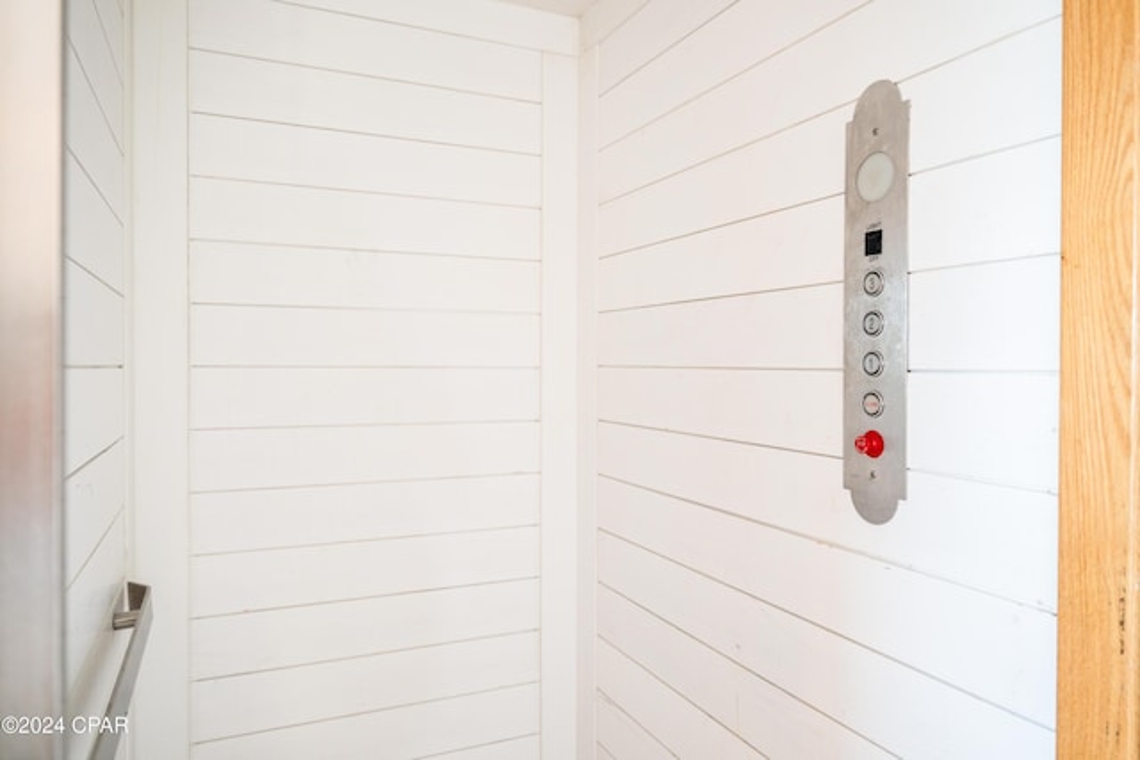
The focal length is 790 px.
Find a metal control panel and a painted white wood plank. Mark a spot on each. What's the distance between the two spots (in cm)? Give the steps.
Metal control panel: at (875, 305), depth ≈ 115.0 cm
Painted white wood plank: at (859, 600), depth ≈ 118.8 cm
Gap in the image plane ≈ 44.4 cm
Depth gap = 118.8 - 115.0 = 3.8 cm
Distance = √(gap in the image plane² + depth gap²) = √(44.4² + 3.8²) = 44.6 cm
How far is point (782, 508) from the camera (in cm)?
134.4
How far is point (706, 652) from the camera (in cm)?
154.9
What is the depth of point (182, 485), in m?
1.700
